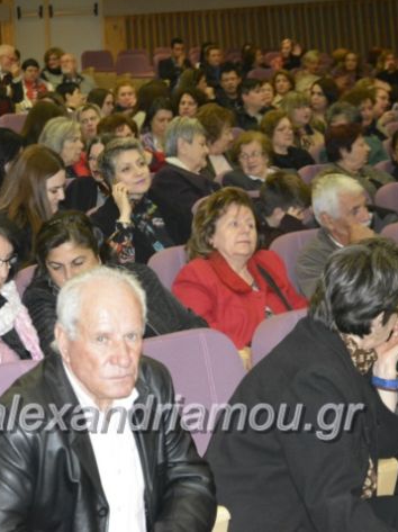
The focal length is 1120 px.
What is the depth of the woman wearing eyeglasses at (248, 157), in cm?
615.2
